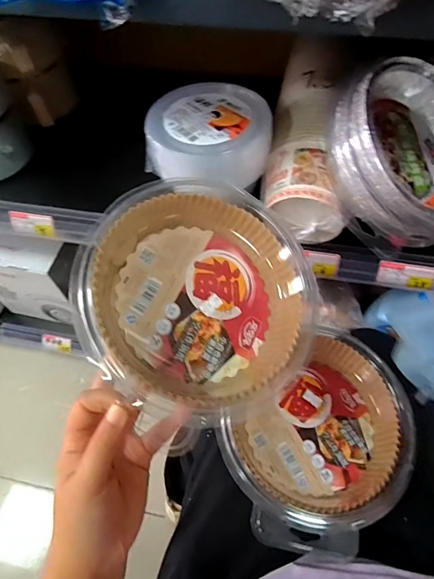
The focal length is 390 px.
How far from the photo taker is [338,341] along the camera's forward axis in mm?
478

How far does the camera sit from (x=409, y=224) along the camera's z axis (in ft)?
1.288

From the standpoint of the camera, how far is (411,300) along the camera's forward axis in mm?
628

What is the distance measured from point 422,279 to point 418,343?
9.96 inches

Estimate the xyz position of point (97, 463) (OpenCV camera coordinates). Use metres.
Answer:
(-0.085, 0.123, 0.284)

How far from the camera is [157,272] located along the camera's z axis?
1.208ft

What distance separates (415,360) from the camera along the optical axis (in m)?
0.302

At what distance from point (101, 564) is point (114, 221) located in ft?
0.835

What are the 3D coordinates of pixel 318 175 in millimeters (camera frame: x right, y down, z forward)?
(117, -132, 450)

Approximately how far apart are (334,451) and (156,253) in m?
0.300

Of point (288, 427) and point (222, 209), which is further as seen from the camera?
point (288, 427)

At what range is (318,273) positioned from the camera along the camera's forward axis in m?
0.541

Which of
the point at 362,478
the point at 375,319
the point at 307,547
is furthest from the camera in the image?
the point at 375,319

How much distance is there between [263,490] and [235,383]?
112 millimetres

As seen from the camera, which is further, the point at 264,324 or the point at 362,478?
the point at 362,478

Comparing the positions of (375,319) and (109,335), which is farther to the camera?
(375,319)

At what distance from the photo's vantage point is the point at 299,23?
0.298 meters

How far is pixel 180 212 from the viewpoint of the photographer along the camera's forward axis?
372mm

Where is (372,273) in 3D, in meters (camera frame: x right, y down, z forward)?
(0.206, -0.022, 0.519)

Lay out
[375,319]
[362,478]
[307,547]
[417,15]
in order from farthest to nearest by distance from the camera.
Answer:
[375,319] → [362,478] → [307,547] → [417,15]

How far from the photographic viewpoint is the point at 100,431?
291 millimetres

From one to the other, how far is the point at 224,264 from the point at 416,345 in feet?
0.618

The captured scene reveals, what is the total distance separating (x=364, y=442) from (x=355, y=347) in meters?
0.109
